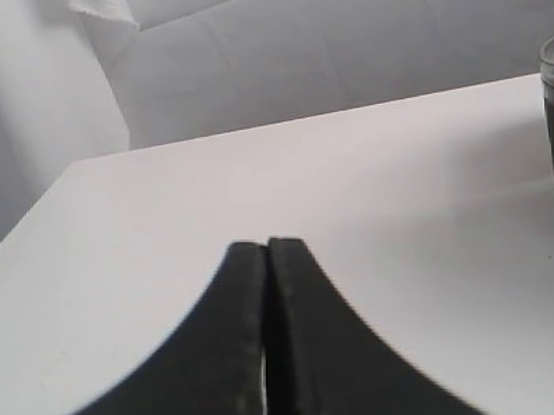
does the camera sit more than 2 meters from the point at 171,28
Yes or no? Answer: no
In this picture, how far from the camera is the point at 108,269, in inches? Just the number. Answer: 22
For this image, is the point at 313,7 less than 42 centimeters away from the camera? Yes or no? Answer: no
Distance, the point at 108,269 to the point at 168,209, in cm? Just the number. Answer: 8
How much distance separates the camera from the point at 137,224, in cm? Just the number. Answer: 61
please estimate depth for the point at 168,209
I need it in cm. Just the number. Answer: 62
